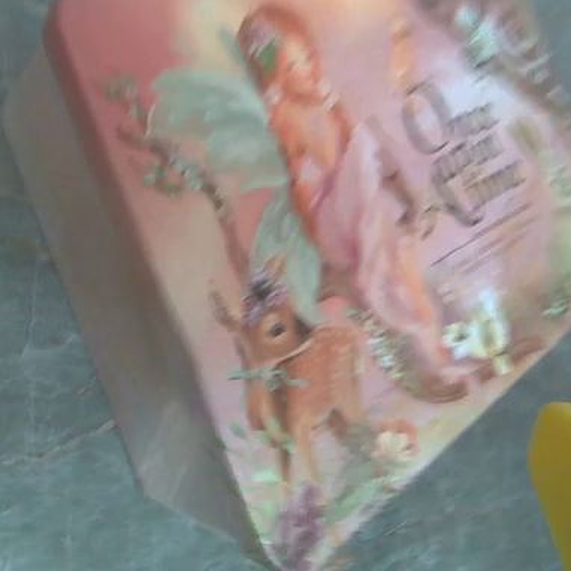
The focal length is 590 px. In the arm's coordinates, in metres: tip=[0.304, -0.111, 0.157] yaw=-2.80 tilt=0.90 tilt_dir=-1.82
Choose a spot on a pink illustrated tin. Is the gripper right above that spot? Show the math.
Pink illustrated tin: pixel (314, 190)
Where the gripper would land: (10, 397)
Gap right in the picture ≈ 0.068 m
Gap up in the picture ≈ 0.065 m
Picture right, in the arm's axes = (cos(yaw), sin(yaw)) = (cos(-2.80), sin(-2.80)) = (-0.942, -0.335)
Picture up, in the arm's axes = (-sin(yaw), cos(yaw)) = (0.335, -0.942)
Move = gap right * picture right + gap up * picture up = 0.068 * (-0.942, -0.335) + 0.065 * (0.335, -0.942) = (-0.042, -0.084) m
New position = tip + move = (0.304, -0.111) + (-0.042, -0.084) = (0.262, -0.195) m
Distance to move = sqrt((-0.042)^2 + (-0.084)^2) = 0.094 m
Lined up (within 0.02 m)? 0.094 >= 0.02, so no
